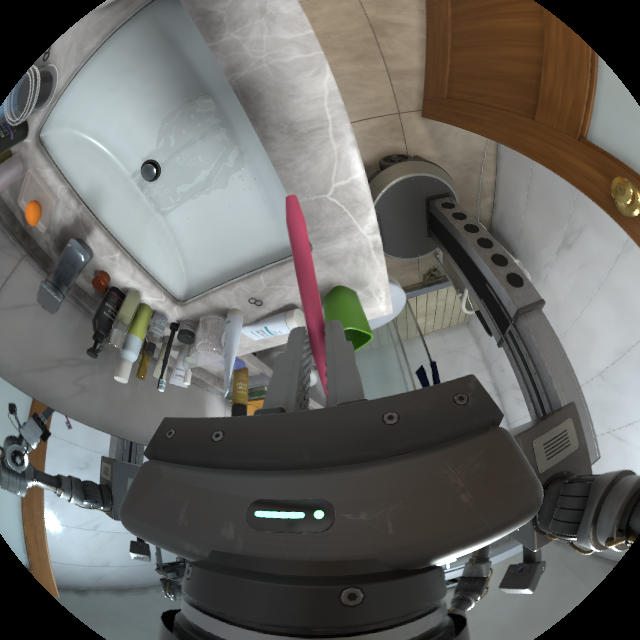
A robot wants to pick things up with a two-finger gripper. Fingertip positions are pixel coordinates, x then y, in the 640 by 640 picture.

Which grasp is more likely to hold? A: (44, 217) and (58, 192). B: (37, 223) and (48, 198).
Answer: B

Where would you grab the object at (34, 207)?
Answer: [[34, 193], [45, 220]]

